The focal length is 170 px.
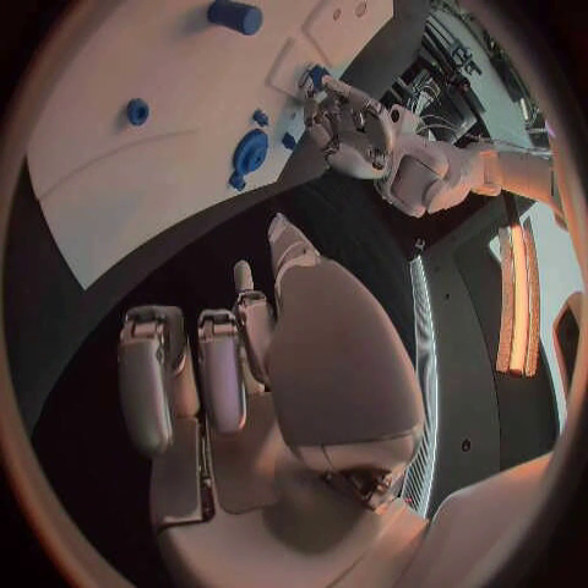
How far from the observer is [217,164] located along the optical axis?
0.176m

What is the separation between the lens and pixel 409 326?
1473 millimetres

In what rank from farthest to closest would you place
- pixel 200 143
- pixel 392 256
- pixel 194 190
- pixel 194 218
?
pixel 392 256 > pixel 194 218 > pixel 194 190 > pixel 200 143

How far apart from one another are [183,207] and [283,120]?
0.603 ft

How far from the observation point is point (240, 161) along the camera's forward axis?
19.4cm

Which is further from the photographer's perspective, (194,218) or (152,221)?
(194,218)

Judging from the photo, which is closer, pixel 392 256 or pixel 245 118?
pixel 245 118

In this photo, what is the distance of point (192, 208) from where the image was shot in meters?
0.198

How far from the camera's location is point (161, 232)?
18.1cm

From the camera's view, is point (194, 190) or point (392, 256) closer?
point (194, 190)

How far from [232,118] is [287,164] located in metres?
0.252

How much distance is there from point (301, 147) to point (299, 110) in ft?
0.461

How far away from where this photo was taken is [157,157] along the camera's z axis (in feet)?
0.317

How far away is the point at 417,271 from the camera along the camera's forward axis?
1924mm

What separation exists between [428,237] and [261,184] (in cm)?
270.3

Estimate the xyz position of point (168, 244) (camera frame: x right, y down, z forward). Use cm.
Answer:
(-18.8, -6.2, 21.1)

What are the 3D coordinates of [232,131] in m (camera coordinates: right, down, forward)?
(-0.067, -0.153, 0.152)

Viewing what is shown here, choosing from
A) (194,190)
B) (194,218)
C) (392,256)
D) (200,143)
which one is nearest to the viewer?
(200,143)

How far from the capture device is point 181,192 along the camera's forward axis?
15.8cm

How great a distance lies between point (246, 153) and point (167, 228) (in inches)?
5.45

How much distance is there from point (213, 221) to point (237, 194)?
0.061 meters

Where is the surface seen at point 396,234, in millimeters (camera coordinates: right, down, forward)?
(1585, -704, 2080)

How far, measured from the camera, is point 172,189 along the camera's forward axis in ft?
0.461
